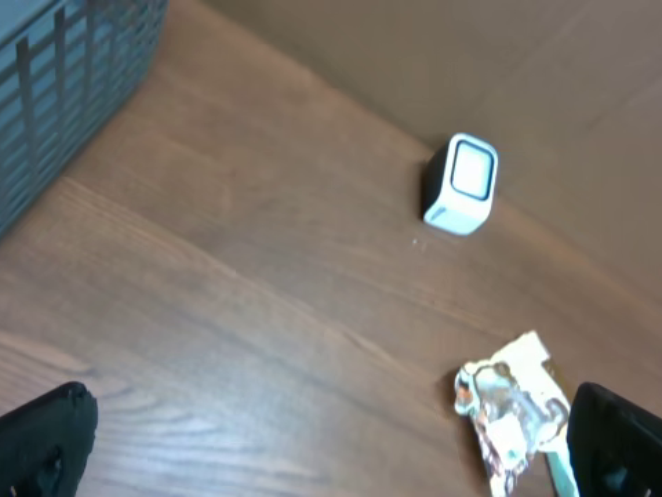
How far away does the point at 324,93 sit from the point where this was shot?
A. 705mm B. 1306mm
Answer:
A
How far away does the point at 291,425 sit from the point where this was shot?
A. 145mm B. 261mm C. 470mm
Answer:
C
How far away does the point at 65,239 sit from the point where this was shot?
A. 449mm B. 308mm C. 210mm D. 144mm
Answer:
A
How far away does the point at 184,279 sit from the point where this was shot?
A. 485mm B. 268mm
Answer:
A
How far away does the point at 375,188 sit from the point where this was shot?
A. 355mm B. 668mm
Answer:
B
